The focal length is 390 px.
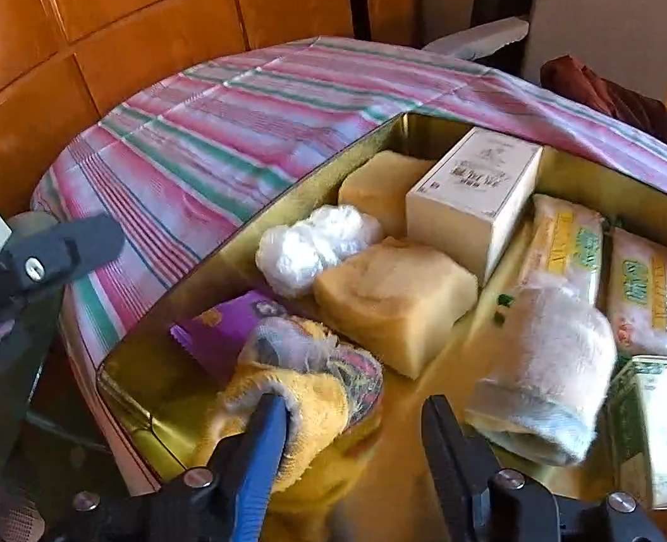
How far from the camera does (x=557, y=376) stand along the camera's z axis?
0.12 m

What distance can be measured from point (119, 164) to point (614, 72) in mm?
972

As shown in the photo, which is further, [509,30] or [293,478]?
[509,30]

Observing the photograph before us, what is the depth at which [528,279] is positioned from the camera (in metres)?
0.18

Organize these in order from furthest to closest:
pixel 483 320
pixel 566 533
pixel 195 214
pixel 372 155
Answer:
pixel 195 214
pixel 372 155
pixel 483 320
pixel 566 533

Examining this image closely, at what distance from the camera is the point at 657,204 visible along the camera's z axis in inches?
7.14

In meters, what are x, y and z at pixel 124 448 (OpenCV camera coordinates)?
(-0.117, 0.095, 0.176)

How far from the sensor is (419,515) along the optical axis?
5.37 inches

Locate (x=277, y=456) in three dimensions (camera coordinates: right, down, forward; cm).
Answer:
(-1.6, 5.0, 9.6)

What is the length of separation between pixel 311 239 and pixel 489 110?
0.918 feet

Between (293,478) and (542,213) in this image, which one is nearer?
(293,478)

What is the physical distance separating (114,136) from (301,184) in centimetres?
44.2

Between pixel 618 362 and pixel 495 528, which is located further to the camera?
pixel 618 362

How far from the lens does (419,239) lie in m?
0.21

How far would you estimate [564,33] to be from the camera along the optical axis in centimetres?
67.0

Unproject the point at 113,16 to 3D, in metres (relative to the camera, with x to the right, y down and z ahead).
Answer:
(-0.419, -0.489, 0.531)

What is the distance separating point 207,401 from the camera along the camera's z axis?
188mm

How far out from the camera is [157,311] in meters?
0.17

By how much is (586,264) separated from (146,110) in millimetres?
620

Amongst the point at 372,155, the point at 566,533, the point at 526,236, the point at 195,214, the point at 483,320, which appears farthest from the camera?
the point at 195,214

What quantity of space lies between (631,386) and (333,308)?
0.460ft

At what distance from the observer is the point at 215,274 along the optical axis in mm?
192

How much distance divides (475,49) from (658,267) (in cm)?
60.6
